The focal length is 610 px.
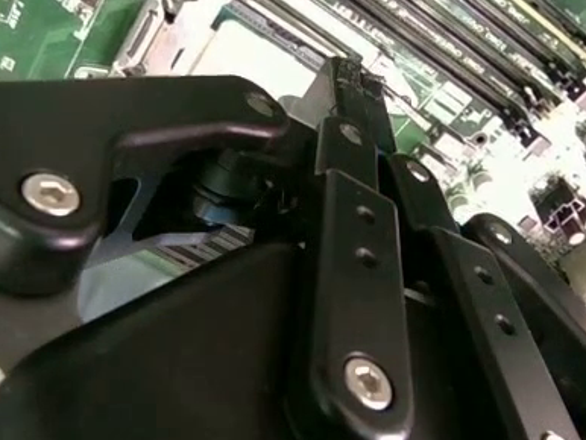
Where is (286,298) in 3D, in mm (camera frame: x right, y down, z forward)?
(-1, 11, 85)

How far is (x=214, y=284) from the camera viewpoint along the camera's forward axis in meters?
0.081

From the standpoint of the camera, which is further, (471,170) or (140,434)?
(471,170)

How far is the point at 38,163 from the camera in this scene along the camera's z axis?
0.256ft

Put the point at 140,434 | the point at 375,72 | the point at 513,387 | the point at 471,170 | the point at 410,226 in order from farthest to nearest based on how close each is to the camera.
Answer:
the point at 471,170 → the point at 375,72 → the point at 410,226 → the point at 513,387 → the point at 140,434

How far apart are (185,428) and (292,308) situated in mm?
26

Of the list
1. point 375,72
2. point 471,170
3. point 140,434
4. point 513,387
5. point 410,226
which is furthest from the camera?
point 471,170

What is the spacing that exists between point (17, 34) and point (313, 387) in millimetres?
186

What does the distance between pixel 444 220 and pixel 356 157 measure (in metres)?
0.022

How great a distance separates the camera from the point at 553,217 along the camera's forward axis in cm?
22.3

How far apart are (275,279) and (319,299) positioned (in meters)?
0.012

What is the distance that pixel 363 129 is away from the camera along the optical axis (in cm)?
13.3

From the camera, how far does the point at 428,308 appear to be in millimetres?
99

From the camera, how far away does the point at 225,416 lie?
0.065 meters

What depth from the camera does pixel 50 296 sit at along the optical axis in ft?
0.254

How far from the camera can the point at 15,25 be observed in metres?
0.201

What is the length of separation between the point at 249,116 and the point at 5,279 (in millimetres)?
55

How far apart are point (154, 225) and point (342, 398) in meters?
0.058

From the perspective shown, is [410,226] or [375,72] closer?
[410,226]

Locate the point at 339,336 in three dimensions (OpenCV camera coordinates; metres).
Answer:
(0.006, 0.014, 0.073)

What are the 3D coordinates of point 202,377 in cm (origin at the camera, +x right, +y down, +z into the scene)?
(-1.0, 1.8, 6.8)

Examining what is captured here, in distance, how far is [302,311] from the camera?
0.261ft

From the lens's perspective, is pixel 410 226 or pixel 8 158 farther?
pixel 410 226
